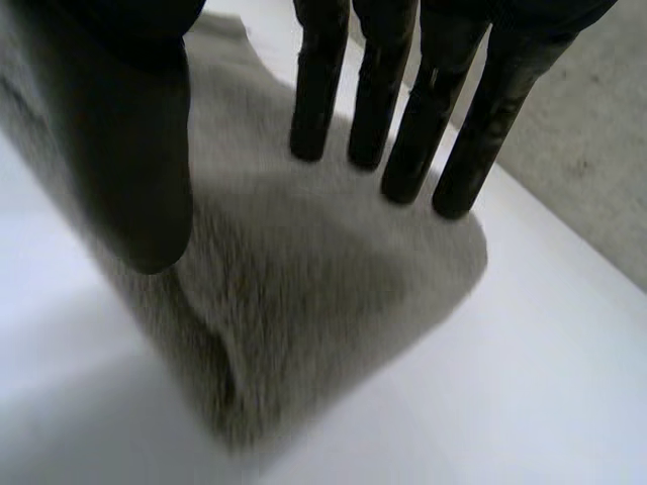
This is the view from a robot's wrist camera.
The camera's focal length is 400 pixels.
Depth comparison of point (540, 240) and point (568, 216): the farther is point (568, 216).
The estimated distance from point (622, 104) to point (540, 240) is 22.3 cm.
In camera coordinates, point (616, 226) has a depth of 56.2 cm.
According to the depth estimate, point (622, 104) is 53.3 cm from the camera.
